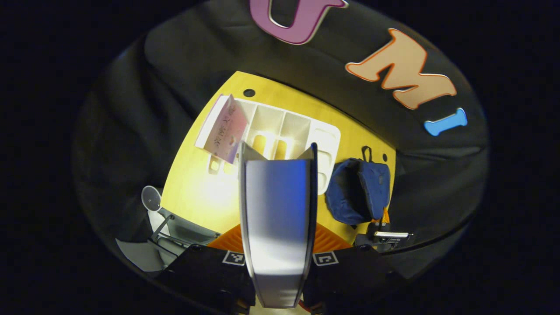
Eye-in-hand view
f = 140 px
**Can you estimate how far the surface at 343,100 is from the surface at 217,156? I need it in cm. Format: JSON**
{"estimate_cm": 54.8}

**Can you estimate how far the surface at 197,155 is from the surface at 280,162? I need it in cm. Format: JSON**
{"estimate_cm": 49.8}

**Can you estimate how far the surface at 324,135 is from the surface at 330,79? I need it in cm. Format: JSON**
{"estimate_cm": 25.0}

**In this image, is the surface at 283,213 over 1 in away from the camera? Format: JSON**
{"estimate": true}

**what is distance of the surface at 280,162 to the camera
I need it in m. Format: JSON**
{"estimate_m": 0.071}

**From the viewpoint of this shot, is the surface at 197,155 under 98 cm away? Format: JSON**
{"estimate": true}

